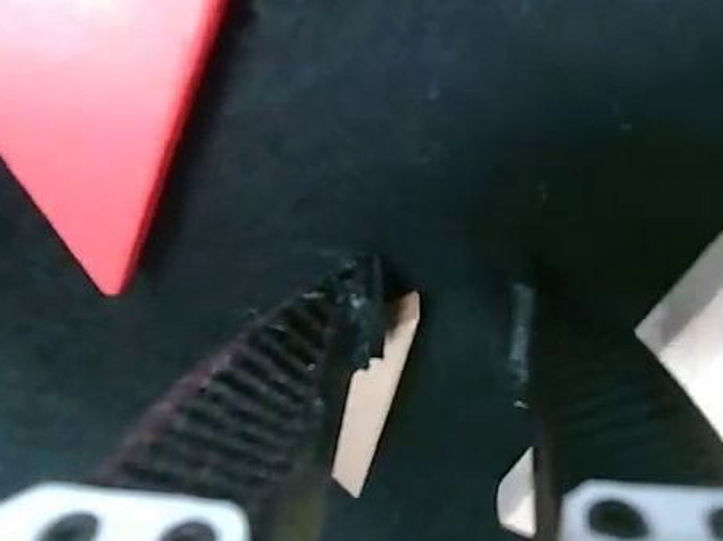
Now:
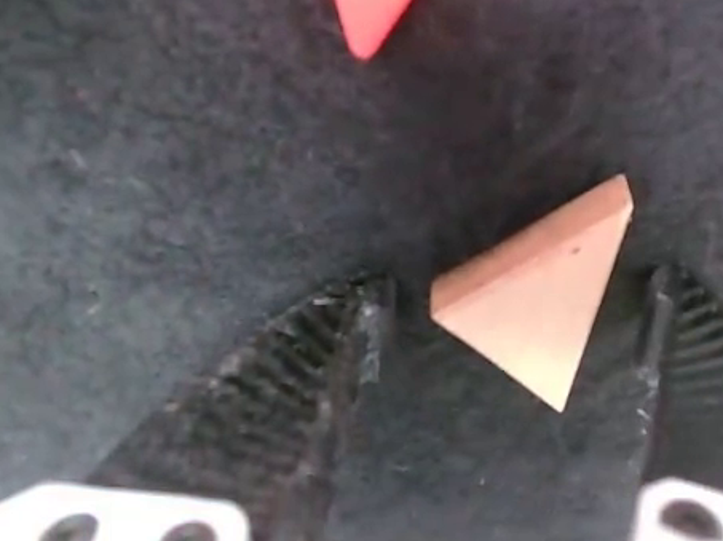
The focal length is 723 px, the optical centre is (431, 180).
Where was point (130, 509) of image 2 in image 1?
on the gripper
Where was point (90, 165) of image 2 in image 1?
out of view
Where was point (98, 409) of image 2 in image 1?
out of view
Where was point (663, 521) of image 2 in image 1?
on the gripper
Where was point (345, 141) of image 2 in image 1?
[148, 338]
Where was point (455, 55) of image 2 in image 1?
[207, 274]
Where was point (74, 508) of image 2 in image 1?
on the gripper
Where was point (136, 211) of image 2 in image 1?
[15, 396]
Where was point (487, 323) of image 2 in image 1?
hidden
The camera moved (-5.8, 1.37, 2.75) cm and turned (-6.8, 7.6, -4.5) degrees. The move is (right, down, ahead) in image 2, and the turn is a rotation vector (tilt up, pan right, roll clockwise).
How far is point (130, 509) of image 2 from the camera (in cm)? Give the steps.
In image 1: it moves with the camera, so can't triangulate
Estimated depth ≈ 7.4 cm
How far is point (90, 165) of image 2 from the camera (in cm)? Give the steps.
In image 1: out of view, so can't triangulate
Estimated depth ≈ 9.8 cm
